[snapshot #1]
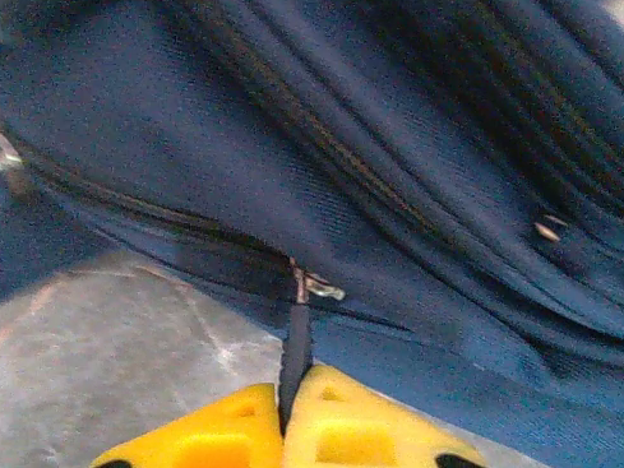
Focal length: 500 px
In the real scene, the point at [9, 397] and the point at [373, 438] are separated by ten centimetres, point to point.
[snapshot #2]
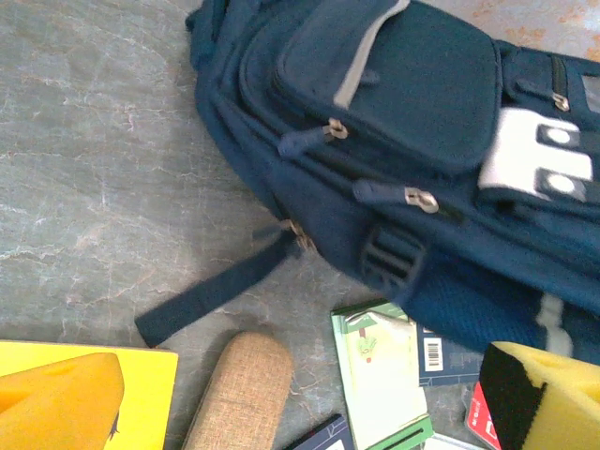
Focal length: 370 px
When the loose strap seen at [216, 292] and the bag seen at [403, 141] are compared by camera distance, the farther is the loose strap.
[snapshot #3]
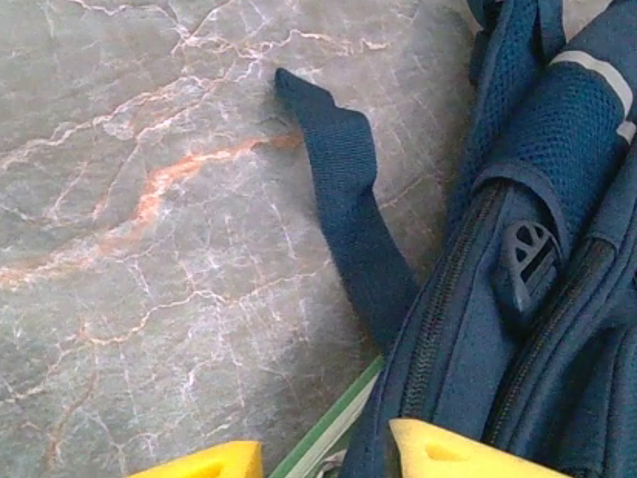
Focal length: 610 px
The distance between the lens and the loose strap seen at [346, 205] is twenty-three centimetres.
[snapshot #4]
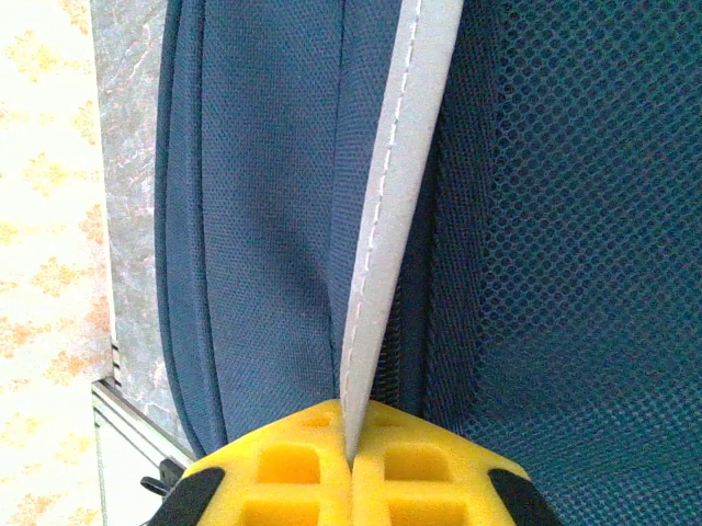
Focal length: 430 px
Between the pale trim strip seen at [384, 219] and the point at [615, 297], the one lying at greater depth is the point at [615, 297].
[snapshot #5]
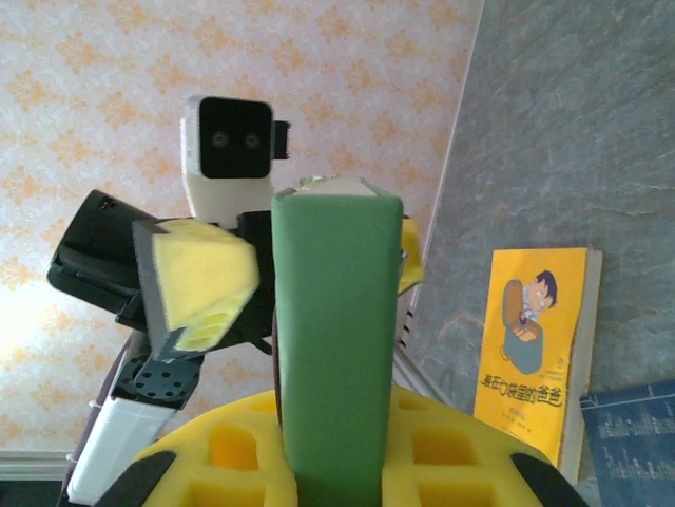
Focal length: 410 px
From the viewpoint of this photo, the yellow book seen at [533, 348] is forty-one centimetres away.
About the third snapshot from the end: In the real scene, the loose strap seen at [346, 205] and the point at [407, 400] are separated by nine centimetres, point to point.
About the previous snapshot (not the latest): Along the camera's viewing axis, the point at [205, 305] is seventeen centimetres out.
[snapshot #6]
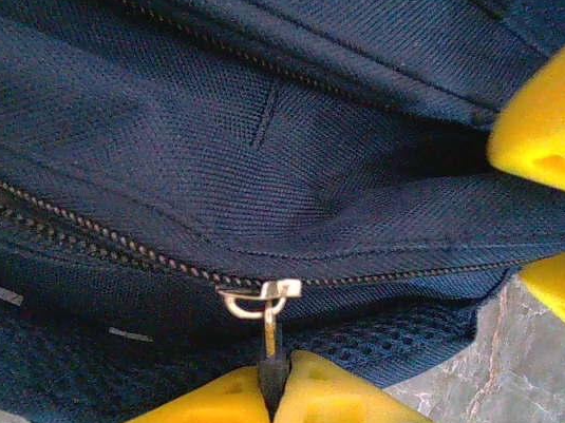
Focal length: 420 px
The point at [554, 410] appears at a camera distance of sixteen centimetres.
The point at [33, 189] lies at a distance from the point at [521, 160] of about nine centimetres.
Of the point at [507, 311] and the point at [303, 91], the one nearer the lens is the point at [303, 91].
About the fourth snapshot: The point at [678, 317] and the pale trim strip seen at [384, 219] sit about eight centimetres from each other.
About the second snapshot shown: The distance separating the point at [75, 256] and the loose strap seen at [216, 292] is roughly eleven centimetres.
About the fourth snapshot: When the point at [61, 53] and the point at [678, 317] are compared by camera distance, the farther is the point at [61, 53].
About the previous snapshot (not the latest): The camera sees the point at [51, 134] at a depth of sixty-three centimetres.
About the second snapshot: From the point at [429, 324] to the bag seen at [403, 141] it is eleven centimetres.
